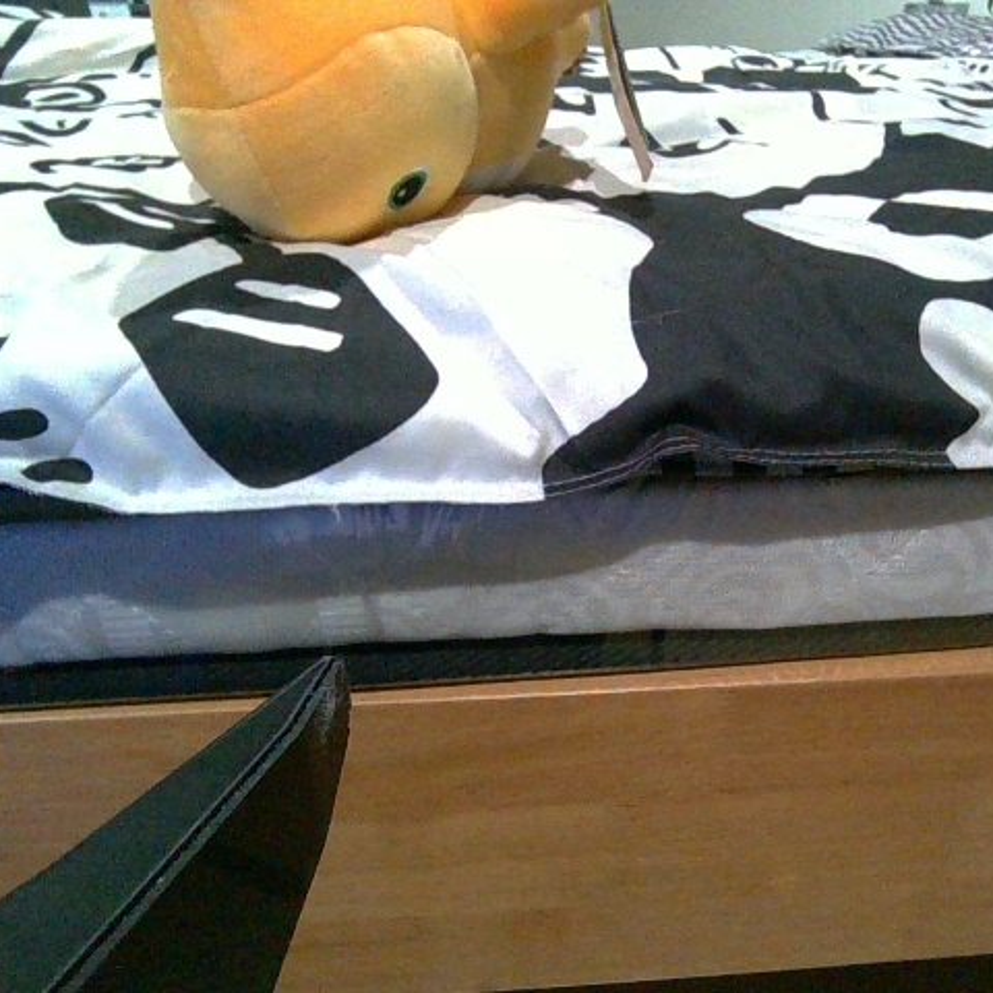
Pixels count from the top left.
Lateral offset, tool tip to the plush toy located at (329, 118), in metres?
Best guess: 0.094 m to the left.
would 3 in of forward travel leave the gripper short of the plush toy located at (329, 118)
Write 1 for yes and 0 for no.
1
